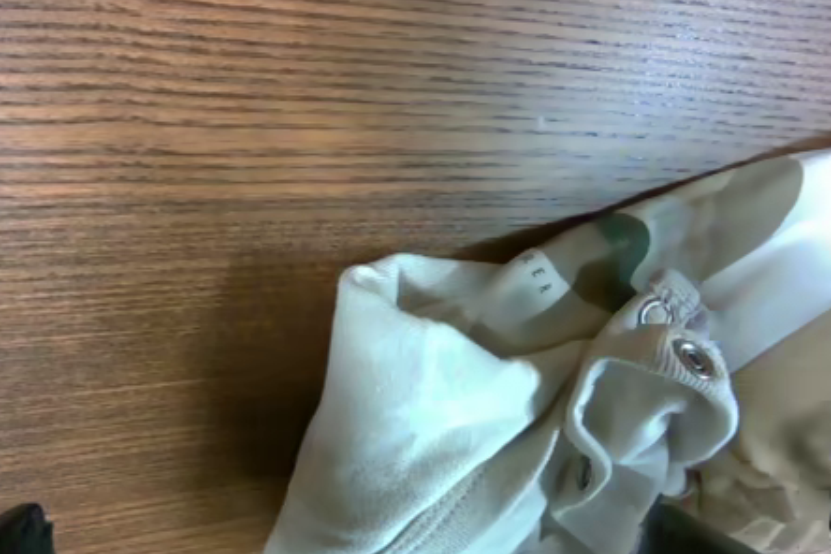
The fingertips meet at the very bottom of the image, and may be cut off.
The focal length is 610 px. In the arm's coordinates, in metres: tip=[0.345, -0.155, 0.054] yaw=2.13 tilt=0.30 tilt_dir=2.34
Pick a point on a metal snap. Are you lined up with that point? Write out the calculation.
Metal snap: pixel (695, 362)
Where the gripper would land: (271, 355)
Offset right in the picture ~ 0.100 m
Offset up in the picture ~ 0.001 m
Picture right, in the arm's axes = (cos(yaw), sin(yaw)) = (cos(2.13), sin(2.13)) = (-0.531, 0.848)
Picture up, in the arm's axes = (-sin(yaw), cos(yaw)) = (-0.848, -0.531)
Move = offset right * picture right + offset up * picture up = 0.100 * (-0.531, 0.848) + 0.001 * (-0.848, -0.531) = (-0.054, 0.084) m
Goal = tip + move = (0.345, -0.155) + (-0.054, 0.084) = (0.291, -0.071) m
Distance to move = sqrt((-0.054)**2 + 0.084**2) = 0.100 m
Lined up (within 0.02 m)? 0.100 >= 0.02, so no
